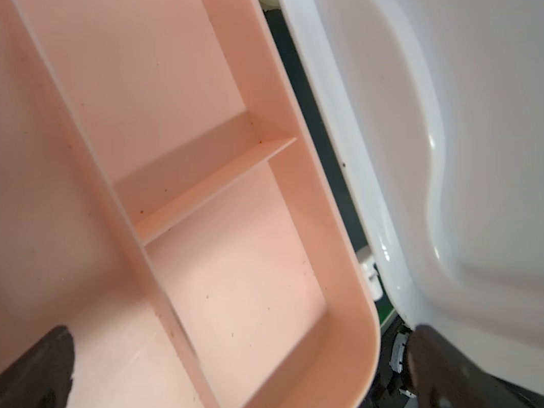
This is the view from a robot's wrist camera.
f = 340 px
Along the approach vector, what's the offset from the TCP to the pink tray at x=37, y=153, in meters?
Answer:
0.036 m along the approach axis.
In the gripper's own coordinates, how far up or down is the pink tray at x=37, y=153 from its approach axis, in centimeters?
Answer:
Move 4.1 cm up.
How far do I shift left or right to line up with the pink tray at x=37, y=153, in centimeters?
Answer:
6.4 cm left.
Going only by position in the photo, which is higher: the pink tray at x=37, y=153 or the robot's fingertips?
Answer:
The pink tray at x=37, y=153 is higher in the photo.
